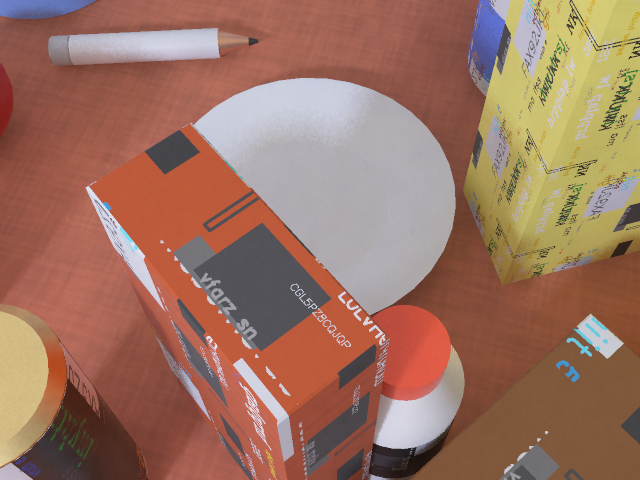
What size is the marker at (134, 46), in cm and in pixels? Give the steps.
Actual size ~ 11.6 cm
Edges: (49, 51), (258, 41)
Apparent size = sqrt((258 - 49)**2 + (51 - 41)**2) = 209 px
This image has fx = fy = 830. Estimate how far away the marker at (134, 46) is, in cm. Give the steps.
Depth = focal length * actual size / apparent size = 830 * 11.6 / 209 = 46.1 cm
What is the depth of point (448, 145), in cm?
44.2
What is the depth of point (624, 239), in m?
0.391
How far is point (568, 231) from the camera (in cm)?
36.7
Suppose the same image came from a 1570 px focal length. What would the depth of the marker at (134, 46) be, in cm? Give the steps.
Depth = focal length * actual size / apparent size = 1570 * 11.6 / 209 = 87.1 cm
